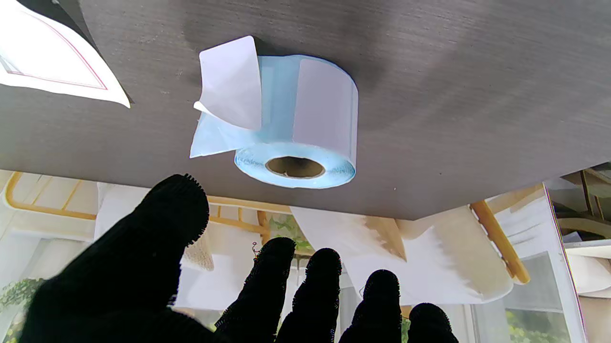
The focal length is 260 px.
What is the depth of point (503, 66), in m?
0.161
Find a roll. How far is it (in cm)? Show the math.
Position in the image: (296, 150)
Edge pixels: (195, 103), (356, 121)
Span in pixels = sqrt((356 - 195)^2 + (121 - 103)^2) = 162 px
Physical span ≈ 10.1 cm
Distance from the camera = focal length * physical span / span in pixels = 260 * 10.1 / 162 = 16.2 cm
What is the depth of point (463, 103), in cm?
19.8
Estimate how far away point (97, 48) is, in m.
0.177
